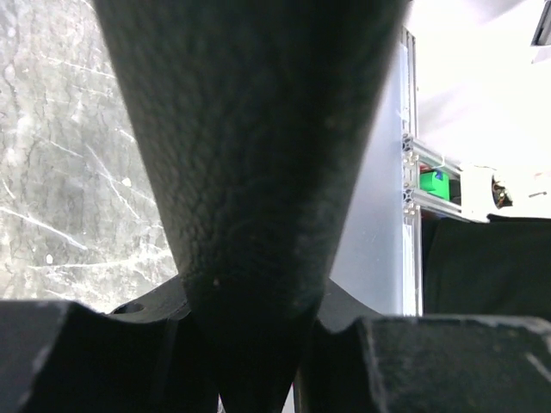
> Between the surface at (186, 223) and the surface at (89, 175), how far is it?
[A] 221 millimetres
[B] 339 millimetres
[B]
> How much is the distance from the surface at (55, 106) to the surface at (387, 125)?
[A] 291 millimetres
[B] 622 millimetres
[B]
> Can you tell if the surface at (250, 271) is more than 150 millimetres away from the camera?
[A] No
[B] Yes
[A]
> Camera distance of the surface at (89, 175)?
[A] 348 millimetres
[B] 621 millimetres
[A]
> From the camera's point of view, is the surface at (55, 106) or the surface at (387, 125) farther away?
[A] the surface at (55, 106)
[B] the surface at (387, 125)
[B]
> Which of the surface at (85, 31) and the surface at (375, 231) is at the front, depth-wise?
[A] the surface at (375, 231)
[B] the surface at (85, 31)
[B]
